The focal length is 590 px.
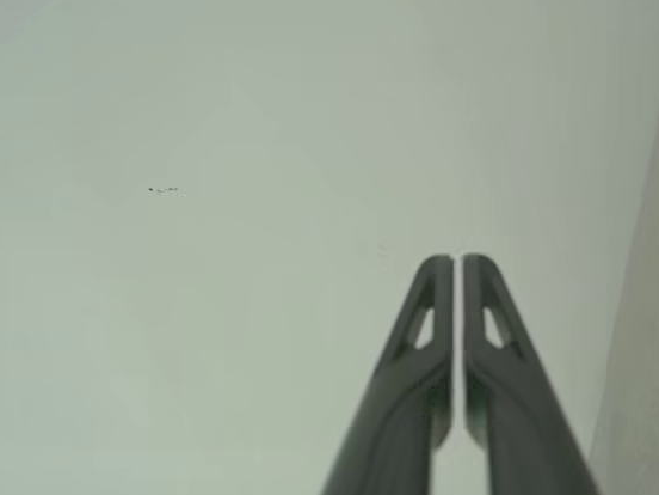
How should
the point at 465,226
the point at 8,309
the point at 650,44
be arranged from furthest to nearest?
the point at 8,309
the point at 465,226
the point at 650,44

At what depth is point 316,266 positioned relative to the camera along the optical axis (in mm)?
756

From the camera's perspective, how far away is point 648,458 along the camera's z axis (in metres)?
0.341

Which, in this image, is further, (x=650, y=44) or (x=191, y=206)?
(x=191, y=206)

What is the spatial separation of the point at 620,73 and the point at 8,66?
24.52 inches

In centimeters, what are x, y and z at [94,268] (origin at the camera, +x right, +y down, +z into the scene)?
(-28.4, 2.5, 79.2)

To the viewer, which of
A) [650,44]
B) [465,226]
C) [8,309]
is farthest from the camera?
[8,309]

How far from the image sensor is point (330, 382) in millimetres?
865

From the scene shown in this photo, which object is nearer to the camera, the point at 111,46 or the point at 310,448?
the point at 111,46

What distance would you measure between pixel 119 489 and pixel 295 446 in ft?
0.995

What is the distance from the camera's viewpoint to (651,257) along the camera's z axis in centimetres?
34.5

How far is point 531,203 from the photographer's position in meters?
0.654

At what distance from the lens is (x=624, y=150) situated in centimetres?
59.4

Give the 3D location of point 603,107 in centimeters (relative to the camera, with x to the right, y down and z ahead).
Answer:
(28.8, -15.0, 57.3)

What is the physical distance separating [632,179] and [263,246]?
0.448m

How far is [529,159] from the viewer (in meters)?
0.623

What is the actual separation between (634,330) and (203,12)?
1.626 ft

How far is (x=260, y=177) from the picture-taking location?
69.7cm

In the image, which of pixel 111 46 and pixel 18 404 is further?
pixel 18 404

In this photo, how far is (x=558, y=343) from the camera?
0.767m

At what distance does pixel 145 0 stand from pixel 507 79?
36.5 centimetres

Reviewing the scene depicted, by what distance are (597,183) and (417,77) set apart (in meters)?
0.240

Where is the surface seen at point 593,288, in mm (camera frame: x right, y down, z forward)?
(339, 54, 704)
